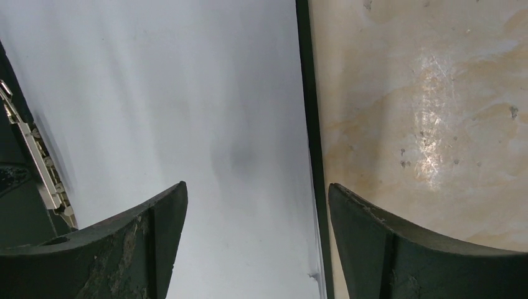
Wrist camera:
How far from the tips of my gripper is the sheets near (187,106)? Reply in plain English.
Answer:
Looks like 7.1 cm.
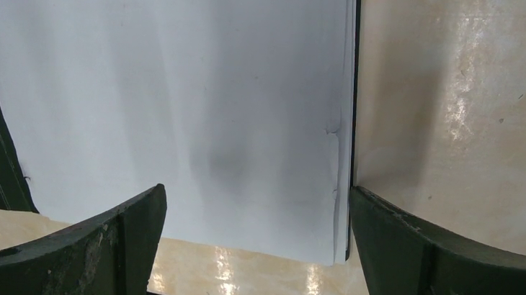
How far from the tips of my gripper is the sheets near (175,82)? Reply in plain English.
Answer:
Looks like 6.8 cm.
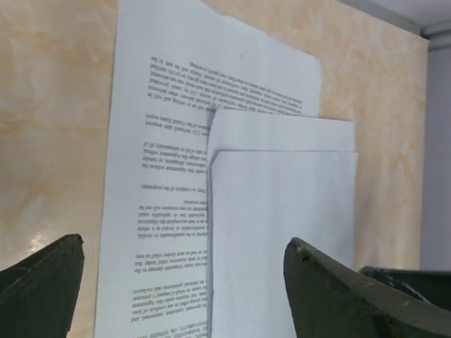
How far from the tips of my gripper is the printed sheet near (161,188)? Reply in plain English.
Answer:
Looks like 10.1 cm.
